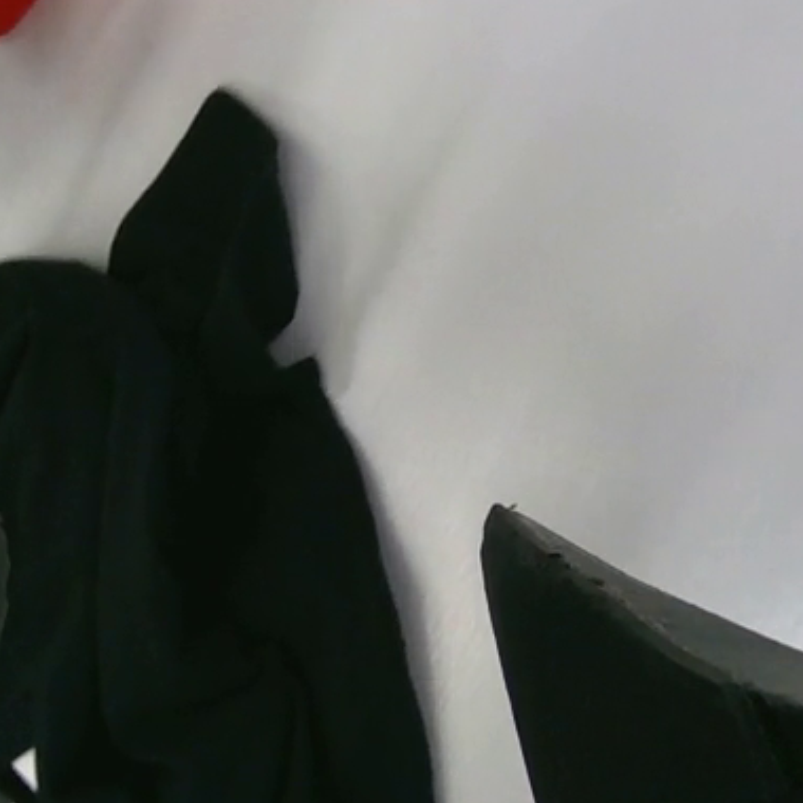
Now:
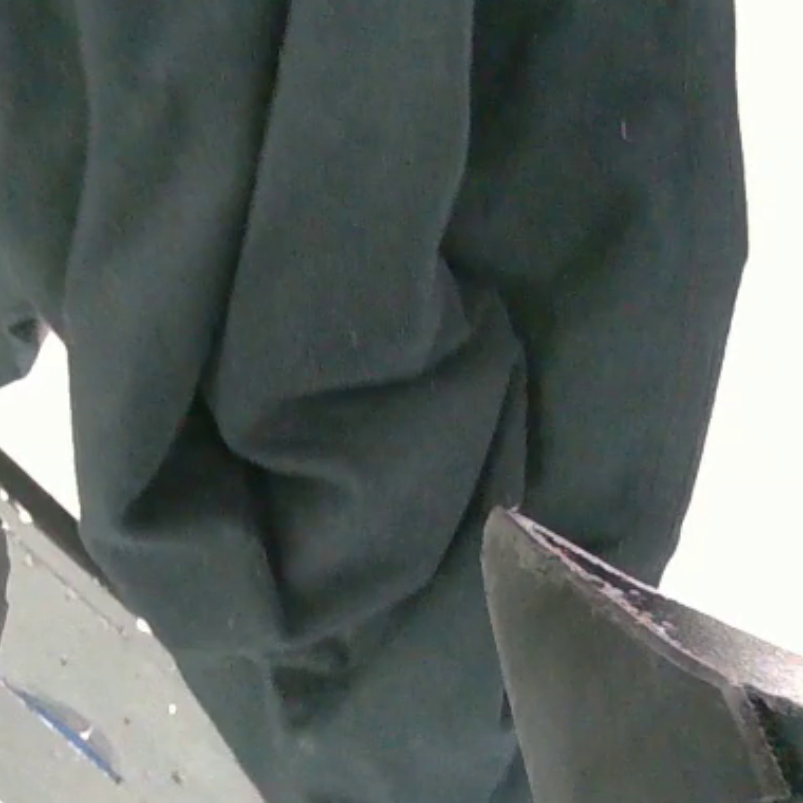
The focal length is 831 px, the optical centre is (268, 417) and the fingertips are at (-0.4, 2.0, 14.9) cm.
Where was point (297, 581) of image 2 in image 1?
out of view
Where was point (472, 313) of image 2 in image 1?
[252, 658]
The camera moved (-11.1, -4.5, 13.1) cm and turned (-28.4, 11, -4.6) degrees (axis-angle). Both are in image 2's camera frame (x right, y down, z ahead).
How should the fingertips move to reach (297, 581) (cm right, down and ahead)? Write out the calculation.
In image 1: out of view, so can't triangulate
Estimated depth ≈ 20.7 cm
Right of the camera = (x - centre x) * depth / focal length = (297 - 268) * 20.7 / 831 = 0.7 cm
Down from the camera = (y - centre y) * depth / focal length = (581 - 417) * 20.7 / 831 = 4.1 cm
From the fingertips = (right, down, depth) - fingertips = (0.7, 4.1, 20.7) - (-0.4, 2.0, 14.9) = (1.1, 2.1, 5.8) cm
Would closing now pinch that exact spot? no
